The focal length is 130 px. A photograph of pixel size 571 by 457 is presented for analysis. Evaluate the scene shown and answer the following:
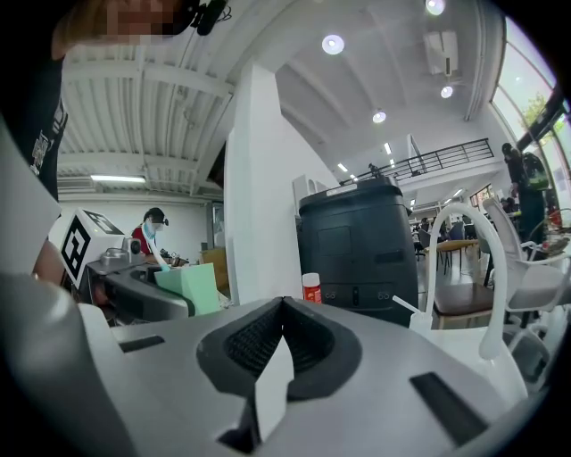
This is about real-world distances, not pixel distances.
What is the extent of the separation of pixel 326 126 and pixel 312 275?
5.195 meters

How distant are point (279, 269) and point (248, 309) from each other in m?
0.476

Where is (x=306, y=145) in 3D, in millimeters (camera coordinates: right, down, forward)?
(472, -1870, 2722)

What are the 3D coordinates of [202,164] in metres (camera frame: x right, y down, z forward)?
(-1.496, -1.161, 2.059)

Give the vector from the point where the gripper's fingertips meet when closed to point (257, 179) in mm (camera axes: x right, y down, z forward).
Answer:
(-109, -257, 425)

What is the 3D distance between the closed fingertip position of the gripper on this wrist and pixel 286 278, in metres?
0.487

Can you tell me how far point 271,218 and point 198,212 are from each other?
3.670 meters

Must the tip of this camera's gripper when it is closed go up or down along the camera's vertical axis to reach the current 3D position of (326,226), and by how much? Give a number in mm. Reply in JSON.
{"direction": "up", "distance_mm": 67}

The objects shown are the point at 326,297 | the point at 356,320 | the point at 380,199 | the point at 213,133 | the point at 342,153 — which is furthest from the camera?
the point at 342,153

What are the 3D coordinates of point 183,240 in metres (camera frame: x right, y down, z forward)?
(-2.638, 0.292, 2.993)

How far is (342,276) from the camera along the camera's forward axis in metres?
0.553

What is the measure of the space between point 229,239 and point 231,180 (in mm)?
851

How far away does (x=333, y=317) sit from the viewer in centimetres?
6.8

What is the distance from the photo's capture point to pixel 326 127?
12.775 ft

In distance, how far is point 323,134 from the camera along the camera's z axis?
4.112 meters

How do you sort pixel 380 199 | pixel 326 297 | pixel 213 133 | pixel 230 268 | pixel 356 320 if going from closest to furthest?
pixel 356 320 → pixel 380 199 → pixel 326 297 → pixel 230 268 → pixel 213 133

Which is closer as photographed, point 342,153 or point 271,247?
point 271,247

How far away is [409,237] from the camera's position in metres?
0.448

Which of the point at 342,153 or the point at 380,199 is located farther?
the point at 342,153

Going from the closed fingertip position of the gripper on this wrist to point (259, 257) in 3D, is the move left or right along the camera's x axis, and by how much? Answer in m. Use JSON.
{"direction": "left", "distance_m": 0.091}

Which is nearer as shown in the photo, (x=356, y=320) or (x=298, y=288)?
(x=356, y=320)

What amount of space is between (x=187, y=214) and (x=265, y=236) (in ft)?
12.063

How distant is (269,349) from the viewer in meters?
0.079

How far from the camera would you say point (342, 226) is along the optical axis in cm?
56.9

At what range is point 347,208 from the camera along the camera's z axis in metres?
0.557

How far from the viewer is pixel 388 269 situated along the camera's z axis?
0.453 m

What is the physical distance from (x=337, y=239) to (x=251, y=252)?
37.4 centimetres
